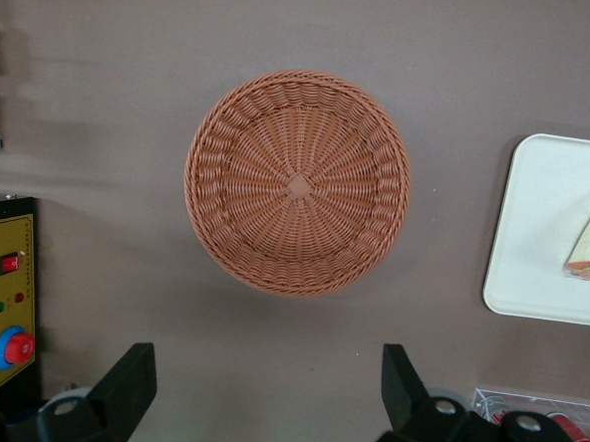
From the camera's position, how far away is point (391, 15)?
1.703 ft

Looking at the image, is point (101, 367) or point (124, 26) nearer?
point (124, 26)

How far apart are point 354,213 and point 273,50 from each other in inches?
9.84

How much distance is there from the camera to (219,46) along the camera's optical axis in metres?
0.531

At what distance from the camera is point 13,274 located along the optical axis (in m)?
0.529

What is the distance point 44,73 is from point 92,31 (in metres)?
0.090

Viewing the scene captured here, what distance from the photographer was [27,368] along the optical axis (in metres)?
0.572

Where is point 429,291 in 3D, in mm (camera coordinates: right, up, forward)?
(201, -105, 574)

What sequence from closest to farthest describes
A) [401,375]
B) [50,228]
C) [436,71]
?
1. [401,375]
2. [436,71]
3. [50,228]

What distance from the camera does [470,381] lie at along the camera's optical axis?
0.593 metres

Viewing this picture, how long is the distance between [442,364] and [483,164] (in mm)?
309

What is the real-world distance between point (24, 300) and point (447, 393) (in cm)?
64.9

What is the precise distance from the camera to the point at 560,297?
0.569 m

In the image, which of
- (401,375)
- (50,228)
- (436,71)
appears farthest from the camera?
(50,228)

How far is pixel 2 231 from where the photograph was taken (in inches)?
19.76

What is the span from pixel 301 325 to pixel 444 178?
0.302 m

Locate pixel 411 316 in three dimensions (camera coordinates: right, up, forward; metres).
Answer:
(0.176, -0.144, 0.580)

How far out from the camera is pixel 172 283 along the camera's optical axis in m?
0.582

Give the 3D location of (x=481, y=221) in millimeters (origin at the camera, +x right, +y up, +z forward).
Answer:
(272, -1, 556)

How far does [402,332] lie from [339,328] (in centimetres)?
9.6

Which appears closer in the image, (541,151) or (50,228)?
(541,151)

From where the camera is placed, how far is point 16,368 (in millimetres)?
550

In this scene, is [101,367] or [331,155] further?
[101,367]
